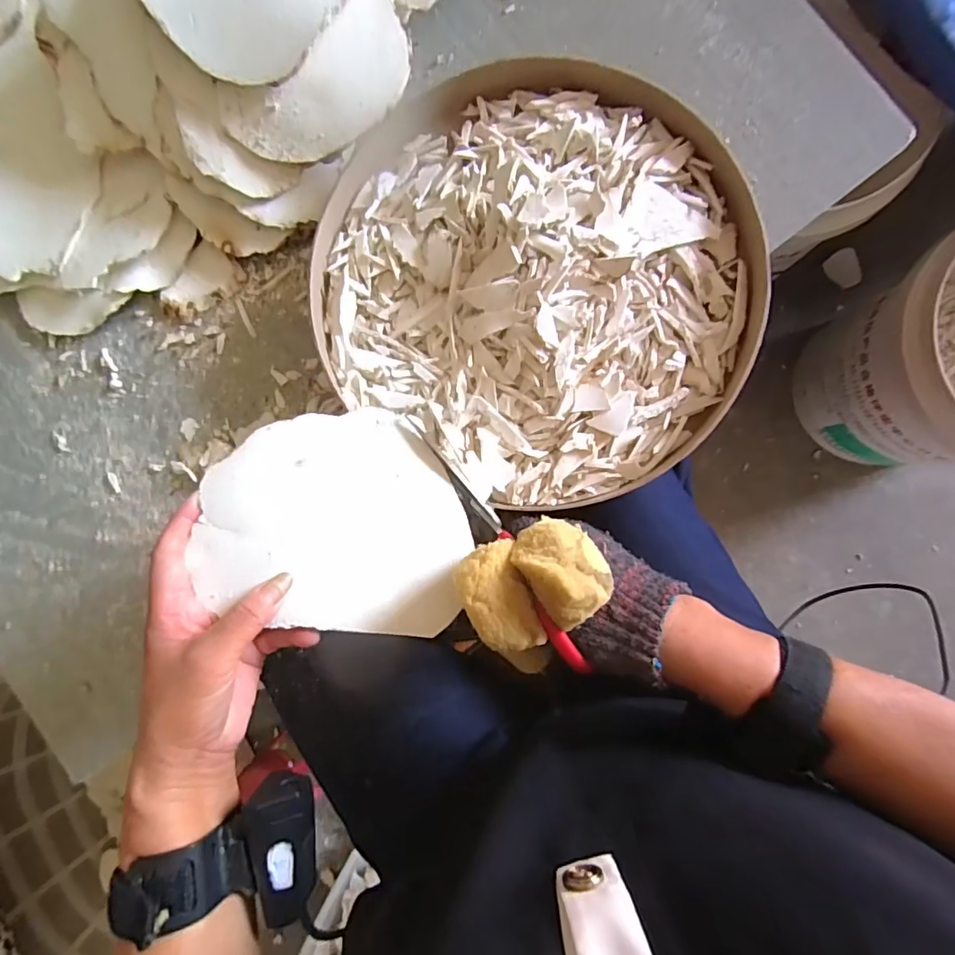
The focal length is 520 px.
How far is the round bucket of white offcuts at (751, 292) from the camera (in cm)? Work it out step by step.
Endpoints: (310, 283), (770, 283)
True size ≈ 32.4 cm
Size in the image = 770 − 310 = 460 px
Distance from the camera = focal length × true size ÷ size in the image = 520 × 32.4 ÷ 460 = 36.6 cm
